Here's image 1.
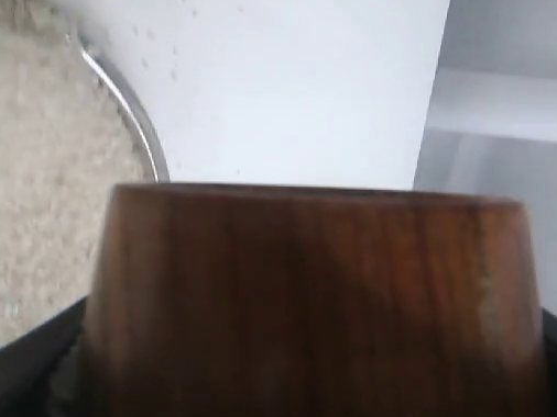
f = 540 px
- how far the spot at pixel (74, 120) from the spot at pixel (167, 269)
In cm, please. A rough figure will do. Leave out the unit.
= 18
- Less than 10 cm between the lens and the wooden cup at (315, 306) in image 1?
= yes
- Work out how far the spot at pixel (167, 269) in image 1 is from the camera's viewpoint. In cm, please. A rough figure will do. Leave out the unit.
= 8
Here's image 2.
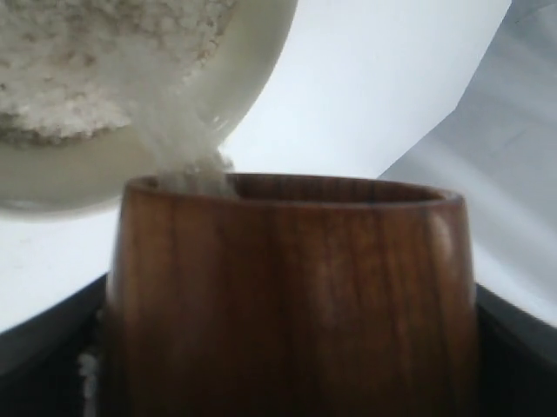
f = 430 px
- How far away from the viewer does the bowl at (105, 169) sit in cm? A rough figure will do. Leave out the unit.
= 15
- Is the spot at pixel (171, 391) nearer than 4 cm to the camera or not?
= no
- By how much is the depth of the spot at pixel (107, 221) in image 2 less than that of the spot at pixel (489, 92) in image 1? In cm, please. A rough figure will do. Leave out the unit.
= 32
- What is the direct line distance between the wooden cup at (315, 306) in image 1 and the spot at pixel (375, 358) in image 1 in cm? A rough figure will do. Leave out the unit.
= 1
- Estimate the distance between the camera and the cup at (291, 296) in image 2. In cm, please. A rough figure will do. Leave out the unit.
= 7
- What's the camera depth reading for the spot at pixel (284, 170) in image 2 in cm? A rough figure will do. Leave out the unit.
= 37
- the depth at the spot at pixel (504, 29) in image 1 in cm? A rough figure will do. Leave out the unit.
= 58
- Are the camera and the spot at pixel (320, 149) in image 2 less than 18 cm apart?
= no
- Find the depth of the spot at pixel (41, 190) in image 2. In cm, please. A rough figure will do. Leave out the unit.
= 13
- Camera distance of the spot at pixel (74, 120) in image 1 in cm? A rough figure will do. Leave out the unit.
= 23
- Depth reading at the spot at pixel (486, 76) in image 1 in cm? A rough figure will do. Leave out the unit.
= 57
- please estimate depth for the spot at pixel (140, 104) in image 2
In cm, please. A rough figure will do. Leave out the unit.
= 16
